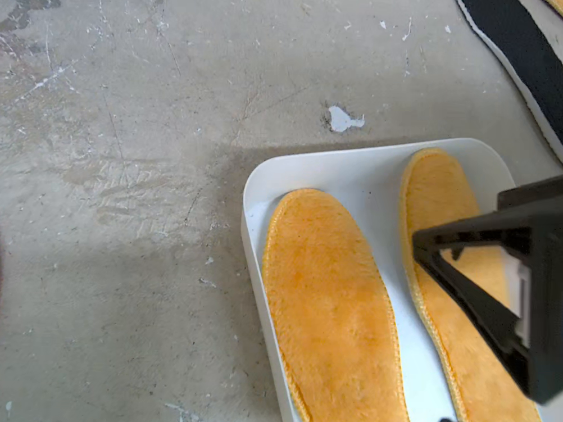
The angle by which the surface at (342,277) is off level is 6 deg.
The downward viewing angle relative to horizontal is 60 deg.
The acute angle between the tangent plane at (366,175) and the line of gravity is 8 deg.
